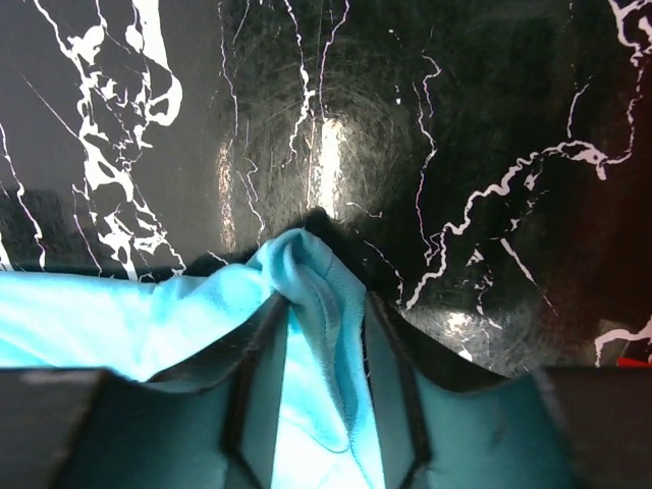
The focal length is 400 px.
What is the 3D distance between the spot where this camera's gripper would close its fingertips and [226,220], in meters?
0.053

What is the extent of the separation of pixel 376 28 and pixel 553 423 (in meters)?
0.114

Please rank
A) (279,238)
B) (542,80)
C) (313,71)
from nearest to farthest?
(542,80) → (313,71) → (279,238)

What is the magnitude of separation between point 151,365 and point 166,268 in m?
0.048

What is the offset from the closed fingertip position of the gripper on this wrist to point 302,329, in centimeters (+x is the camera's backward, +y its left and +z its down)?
(-0.2, 0.9, 1.1)

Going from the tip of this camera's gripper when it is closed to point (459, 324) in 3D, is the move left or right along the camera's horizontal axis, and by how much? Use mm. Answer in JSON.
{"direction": "right", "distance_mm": 49}

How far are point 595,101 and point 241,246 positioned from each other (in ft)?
0.420

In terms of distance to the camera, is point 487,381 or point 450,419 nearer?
point 450,419

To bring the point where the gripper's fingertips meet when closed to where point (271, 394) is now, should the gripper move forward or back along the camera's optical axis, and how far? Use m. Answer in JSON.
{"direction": "back", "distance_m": 0.041}

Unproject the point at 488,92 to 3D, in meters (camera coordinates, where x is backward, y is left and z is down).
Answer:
(-0.111, -0.044, -0.044)

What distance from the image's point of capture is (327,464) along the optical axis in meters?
0.183

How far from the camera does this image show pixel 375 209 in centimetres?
13.8

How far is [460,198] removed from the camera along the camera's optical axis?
0.412ft

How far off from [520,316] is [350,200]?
0.229ft

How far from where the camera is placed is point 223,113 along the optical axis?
14.3 cm

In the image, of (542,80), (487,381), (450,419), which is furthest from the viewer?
(542,80)

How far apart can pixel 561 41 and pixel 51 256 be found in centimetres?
24.8

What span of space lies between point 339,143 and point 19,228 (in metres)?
0.194

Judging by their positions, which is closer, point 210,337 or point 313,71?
point 313,71

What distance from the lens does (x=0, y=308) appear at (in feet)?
0.767

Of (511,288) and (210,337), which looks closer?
(511,288)

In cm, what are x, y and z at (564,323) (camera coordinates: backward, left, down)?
(-13.0, -7.7, 2.5)

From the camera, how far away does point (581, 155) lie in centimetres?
10.9

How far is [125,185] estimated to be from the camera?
0.175 metres

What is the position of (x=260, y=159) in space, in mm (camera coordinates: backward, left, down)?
(-145, 25, -33)

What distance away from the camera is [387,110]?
0.123 metres

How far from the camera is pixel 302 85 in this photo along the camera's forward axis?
0.129 metres
